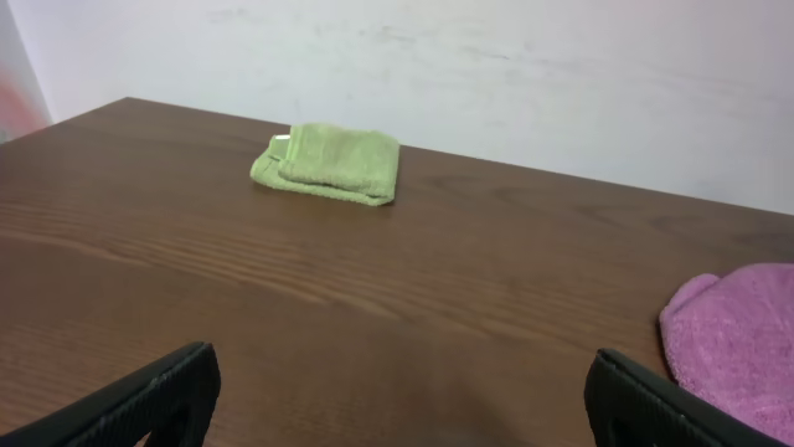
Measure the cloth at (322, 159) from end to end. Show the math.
Physical size ≈ 15.9 cm
Opposite edges: (267, 149), (395, 172)
Apparent size = √((395 − 267)² + (172 − 149)²) = 130 px
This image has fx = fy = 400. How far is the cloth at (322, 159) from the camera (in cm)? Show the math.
Distance from the camera = focal length × physical size / apparent size = 400 × 15.9 / 130 = 48.9 cm
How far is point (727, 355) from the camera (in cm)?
33.0
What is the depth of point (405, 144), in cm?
63.5
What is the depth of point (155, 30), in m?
0.603
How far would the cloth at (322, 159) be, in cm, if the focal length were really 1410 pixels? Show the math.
Distance from the camera = focal length × physical size / apparent size = 1410 × 15.9 / 130 = 172.5 cm
